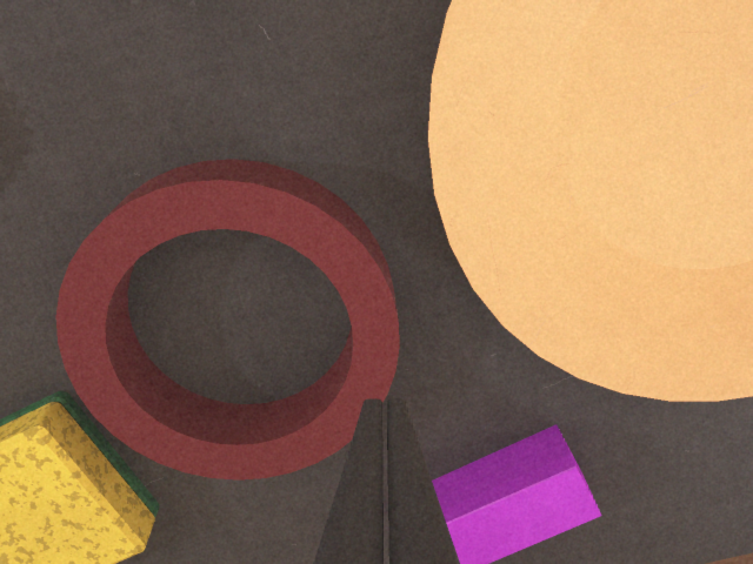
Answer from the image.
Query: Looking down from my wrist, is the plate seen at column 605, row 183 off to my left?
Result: No.
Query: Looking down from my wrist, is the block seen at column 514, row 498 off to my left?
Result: No.
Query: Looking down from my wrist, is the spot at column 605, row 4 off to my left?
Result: No.
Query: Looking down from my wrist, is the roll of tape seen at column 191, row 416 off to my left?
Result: Yes.
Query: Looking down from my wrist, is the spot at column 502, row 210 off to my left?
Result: No.
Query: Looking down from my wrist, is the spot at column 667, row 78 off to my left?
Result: No.
